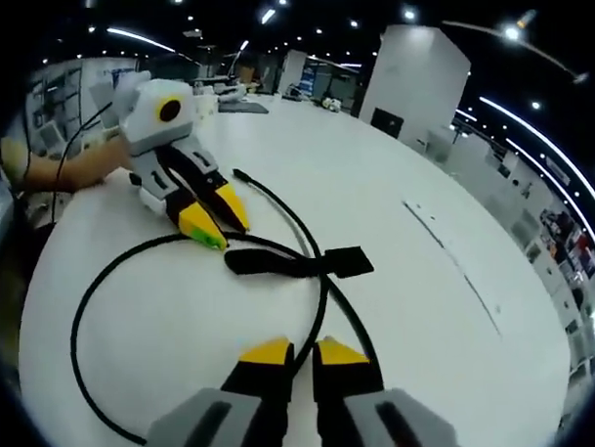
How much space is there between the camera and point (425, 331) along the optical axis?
144 millimetres

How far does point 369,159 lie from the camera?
0.485 metres

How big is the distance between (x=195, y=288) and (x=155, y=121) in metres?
0.151

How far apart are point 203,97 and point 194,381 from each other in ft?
1.906

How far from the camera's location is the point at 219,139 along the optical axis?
15.80 inches

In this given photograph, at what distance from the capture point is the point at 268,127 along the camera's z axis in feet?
1.768

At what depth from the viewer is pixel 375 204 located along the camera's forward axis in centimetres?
30.2

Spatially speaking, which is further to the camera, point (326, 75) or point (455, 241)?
point (326, 75)

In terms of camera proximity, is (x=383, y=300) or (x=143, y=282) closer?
(x=143, y=282)

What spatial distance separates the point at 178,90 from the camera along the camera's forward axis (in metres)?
0.136

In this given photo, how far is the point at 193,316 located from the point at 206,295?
0.020m

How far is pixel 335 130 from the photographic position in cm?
68.8

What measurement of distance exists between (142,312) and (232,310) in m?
0.074

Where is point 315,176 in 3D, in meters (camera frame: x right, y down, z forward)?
(0.029, -0.077, 0.331)

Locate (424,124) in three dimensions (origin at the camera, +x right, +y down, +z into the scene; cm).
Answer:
(173.5, -141.2, 221.6)

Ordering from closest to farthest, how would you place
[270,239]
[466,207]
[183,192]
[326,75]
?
[183,192] < [270,239] < [466,207] < [326,75]

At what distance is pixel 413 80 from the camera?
196.5cm

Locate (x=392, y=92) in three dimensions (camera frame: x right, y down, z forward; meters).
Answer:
(1.338, -1.925, 2.298)

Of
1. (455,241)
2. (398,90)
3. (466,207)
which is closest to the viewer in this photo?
(455,241)

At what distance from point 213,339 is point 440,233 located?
349 millimetres

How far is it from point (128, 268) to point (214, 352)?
111 millimetres

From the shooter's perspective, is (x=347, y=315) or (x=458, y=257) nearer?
(x=347, y=315)

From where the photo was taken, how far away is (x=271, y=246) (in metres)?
0.191
